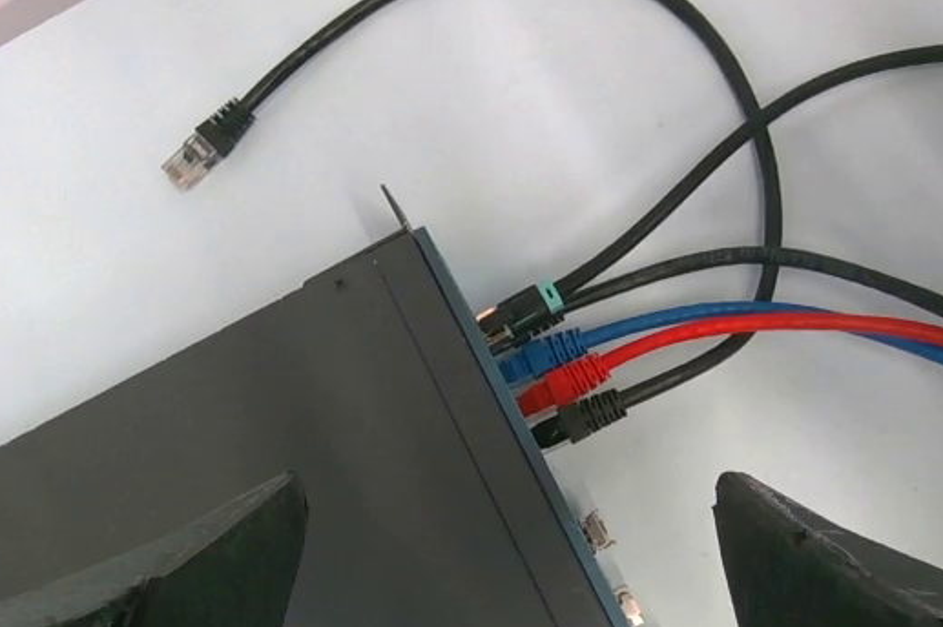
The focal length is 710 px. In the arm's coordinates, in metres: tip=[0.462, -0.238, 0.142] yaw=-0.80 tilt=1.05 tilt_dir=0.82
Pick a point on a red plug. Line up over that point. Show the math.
Red plug: pixel (568, 385)
Spot straight below the gripper: (534, 507)
Gap right in the picture ≈ 0.011 m
Gap up in the picture ≈ 0.042 m
Picture right, in the arm's axes = (cos(yaw), sin(yaw)) = (cos(-0.80), sin(-0.80)) = (0.697, -0.717)
Picture up, in the arm's axes = (-sin(yaw), cos(yaw)) = (0.717, 0.697)
Move = gap right × picture right + gap up × picture up = 0.011 × (0.697, -0.717) + 0.042 × (0.717, 0.697) = (0.038, 0.021) m
Target = tip + move = (0.462, -0.238) + (0.038, 0.021) = (0.500, -0.217) m
Distance to move = √(0.038² + 0.021²) = 0.043 m
Already lined up (within 0.02 m)? 0.043 ≥ 0.02, so no
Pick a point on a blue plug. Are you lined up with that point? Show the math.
Blue plug: pixel (555, 350)
Spot straight below the gripper: (534, 507)
Gap right in the picture ≈ 0.008 m
Gap up in the picture ≈ 0.055 m
Picture right, in the arm's axes = (cos(yaw), sin(yaw)) = (cos(-0.80), sin(-0.80)) = (0.697, -0.717)
Picture up, in the arm's axes = (-sin(yaw), cos(yaw)) = (0.717, 0.697)
Move = gap right × picture right + gap up × picture up = 0.008 × (0.697, -0.717) + 0.055 × (0.717, 0.697) = (0.045, 0.033) m
Target = tip + move = (0.462, -0.238) + (0.045, 0.033) = (0.507, -0.205) m
Distance to move = √(0.045² + 0.033²) = 0.056 m
Lined up (within 0.02 m)? 0.056 ≥ 0.02, so no
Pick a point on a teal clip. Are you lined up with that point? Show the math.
Teal clip: pixel (551, 298)
Spot straight below the gripper: (534, 507)
Gap right in the picture ≈ 0.007 m
Gap up in the picture ≈ 0.072 m
Picture right, in the arm's axes = (cos(yaw), sin(yaw)) = (cos(-0.80), sin(-0.80)) = (0.697, -0.717)
Picture up, in the arm's axes = (-sin(yaw), cos(yaw)) = (0.717, 0.697)
Move = gap right × picture right + gap up × picture up = 0.007 × (0.697, -0.717) + 0.072 × (0.717, 0.697) = (0.057, 0.045) m
Target = tip + move = (0.462, -0.238) + (0.057, 0.045) = (0.519, -0.193) m
Distance to move = √(0.057² + 0.045²) = 0.073 m
Lined up (within 0.02 m)? 0.073 ≥ 0.02, so no
